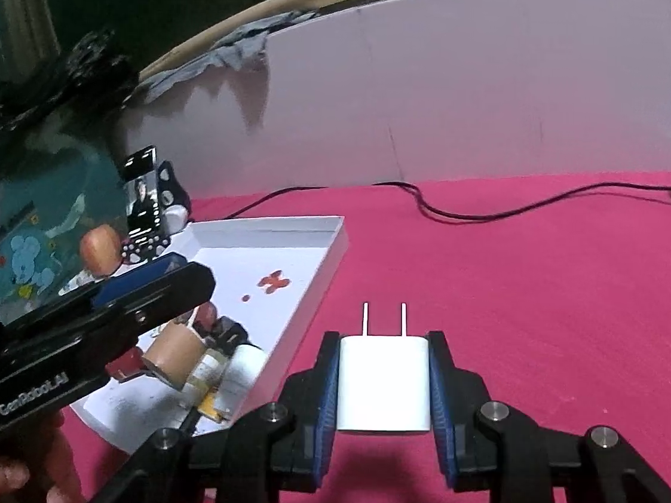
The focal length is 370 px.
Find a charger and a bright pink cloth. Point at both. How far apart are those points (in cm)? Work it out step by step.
Charger: at (385, 371), depth: about 10.2 cm
Bright pink cloth: at (627, 312), depth: about 24.9 cm
Difference across the image: about 20.0 cm
Depth difference = 24.9 - 10.2 = 14.7 cm
Straight-line distance = sqrt(difference across the image^2 + depth difference^2) = sqrt(20.0^2 + 14.7^2) = 24.8 cm
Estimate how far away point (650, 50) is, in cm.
30.3
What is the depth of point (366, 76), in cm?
43.3
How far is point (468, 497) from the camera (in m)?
0.179
